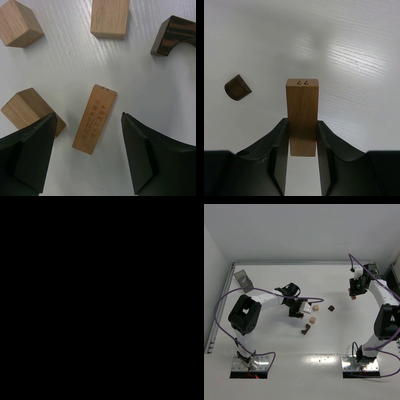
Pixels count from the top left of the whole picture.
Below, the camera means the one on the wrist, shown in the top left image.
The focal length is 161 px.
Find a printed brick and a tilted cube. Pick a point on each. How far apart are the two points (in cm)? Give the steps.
Printed brick: at (94, 119), depth ≈ 16.7 cm
Tilted cube: at (15, 23), depth ≈ 14.0 cm
Gap in the image plane ≈ 11.2 cm
Depth gap = 16.7 - 14.0 = 2.7 cm
Distance = sqrt(gap in the image plane^2 + depth gap^2) = sqrt(11.2^2 + 2.7^2) = 11.5 cm
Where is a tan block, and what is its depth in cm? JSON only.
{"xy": [28, 109], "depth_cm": 15.7}
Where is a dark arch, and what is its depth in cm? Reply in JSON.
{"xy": [192, 43], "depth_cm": 14.5}
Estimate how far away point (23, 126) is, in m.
0.163
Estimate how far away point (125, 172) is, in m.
0.191
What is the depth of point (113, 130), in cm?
18.1
